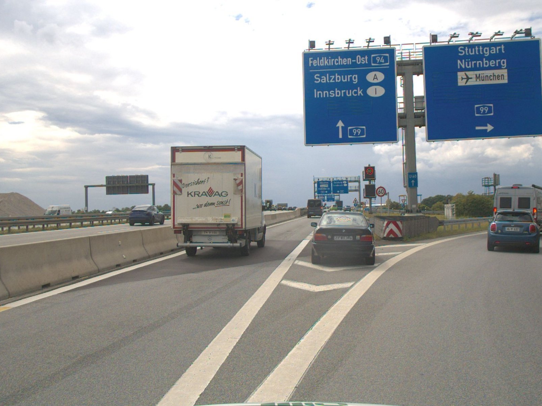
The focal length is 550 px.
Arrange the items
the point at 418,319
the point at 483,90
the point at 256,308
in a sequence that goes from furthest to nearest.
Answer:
the point at 483,90 > the point at 256,308 > the point at 418,319

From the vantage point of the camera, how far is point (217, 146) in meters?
14.9

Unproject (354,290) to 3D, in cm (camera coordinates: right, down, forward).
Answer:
(153, 152, 1000)

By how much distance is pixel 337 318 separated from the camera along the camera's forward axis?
24.6ft

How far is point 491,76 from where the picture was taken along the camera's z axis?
33052 millimetres

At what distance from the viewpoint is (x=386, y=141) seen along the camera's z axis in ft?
110

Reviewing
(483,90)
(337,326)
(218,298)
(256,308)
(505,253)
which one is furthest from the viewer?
(483,90)

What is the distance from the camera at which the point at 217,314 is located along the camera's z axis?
25.6 feet

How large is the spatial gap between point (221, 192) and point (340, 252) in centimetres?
372

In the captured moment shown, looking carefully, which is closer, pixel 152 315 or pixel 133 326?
pixel 133 326

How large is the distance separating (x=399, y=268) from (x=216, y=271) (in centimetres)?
449

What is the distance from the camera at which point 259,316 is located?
7.66 m

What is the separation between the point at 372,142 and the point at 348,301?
1017 inches

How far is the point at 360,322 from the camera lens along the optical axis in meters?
7.20

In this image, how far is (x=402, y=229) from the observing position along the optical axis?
24057mm

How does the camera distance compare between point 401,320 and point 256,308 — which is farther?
point 256,308

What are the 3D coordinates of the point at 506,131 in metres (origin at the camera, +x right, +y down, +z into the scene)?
(14.25, -4.14, 32.89)

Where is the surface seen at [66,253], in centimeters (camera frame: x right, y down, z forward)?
(-433, 102, 1166)

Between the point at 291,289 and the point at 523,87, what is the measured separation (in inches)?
1117

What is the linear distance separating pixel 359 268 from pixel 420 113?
74.1 feet

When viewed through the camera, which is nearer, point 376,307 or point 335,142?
point 376,307

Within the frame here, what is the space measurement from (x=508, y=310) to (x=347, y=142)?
2628cm

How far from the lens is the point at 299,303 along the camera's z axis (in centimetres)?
863
